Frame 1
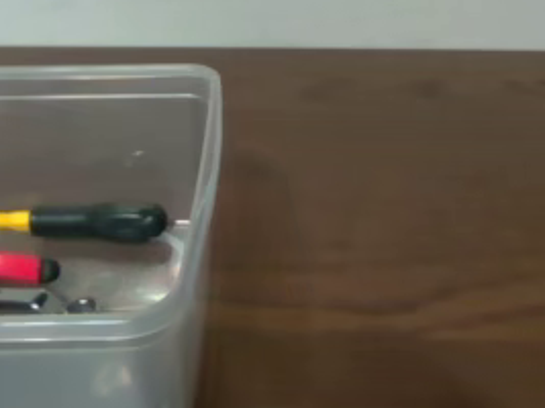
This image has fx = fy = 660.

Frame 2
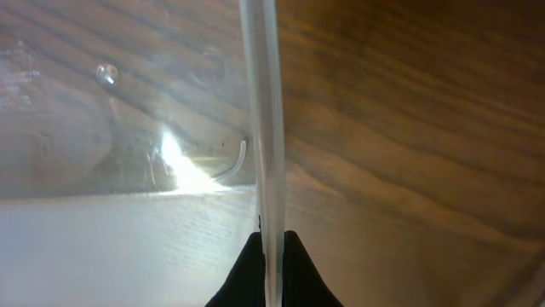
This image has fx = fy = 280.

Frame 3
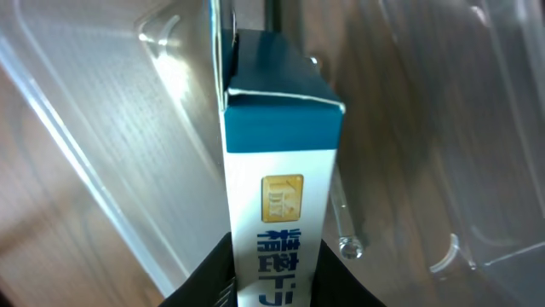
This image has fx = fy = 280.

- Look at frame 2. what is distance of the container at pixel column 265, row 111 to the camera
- approximately 0.165 meters
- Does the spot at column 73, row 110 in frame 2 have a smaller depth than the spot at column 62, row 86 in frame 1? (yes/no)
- yes
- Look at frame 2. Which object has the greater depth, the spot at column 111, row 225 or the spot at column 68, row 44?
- the spot at column 111, row 225
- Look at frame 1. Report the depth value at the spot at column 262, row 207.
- approximately 0.415 meters
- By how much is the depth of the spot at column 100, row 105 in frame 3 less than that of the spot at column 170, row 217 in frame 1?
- 0.176 meters
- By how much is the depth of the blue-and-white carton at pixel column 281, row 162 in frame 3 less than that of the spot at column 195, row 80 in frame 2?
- 0.102 meters
